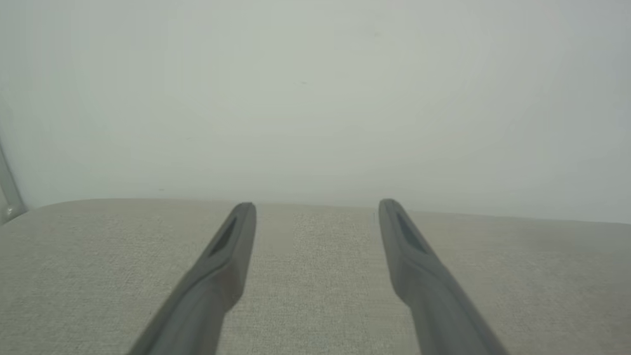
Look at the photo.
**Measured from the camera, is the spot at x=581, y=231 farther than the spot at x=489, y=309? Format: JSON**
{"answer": true}

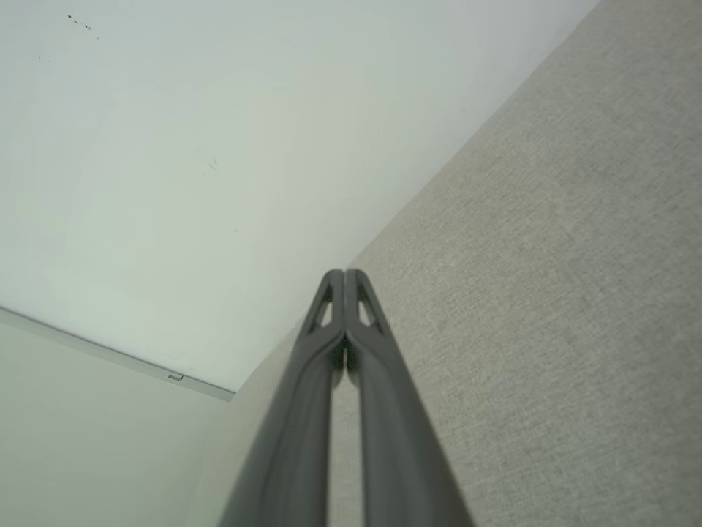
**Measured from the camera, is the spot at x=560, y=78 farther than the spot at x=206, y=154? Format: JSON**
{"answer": false}

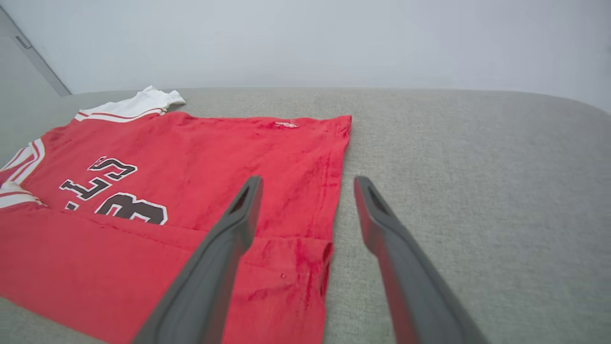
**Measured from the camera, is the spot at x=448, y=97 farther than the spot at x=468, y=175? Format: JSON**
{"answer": true}

